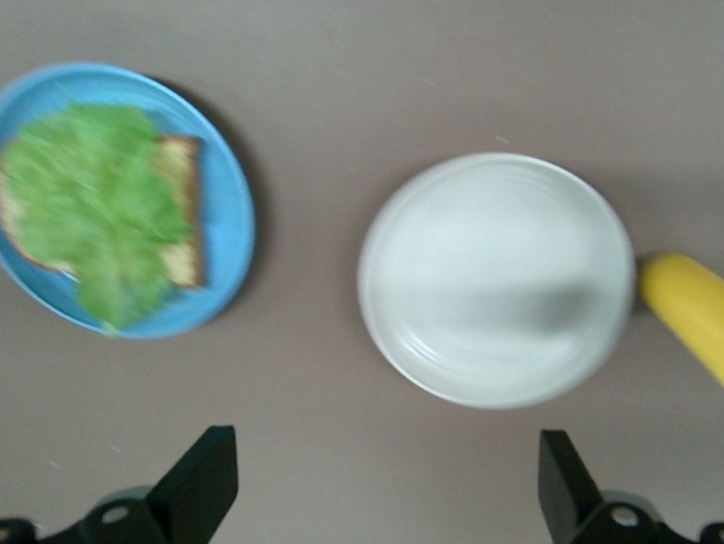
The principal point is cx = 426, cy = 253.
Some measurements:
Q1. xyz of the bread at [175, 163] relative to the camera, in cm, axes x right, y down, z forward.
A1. (-17.4, -6.2, 35.7)

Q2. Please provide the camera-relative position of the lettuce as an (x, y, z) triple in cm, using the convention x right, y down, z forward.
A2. (-22.7, -2.7, 35.7)

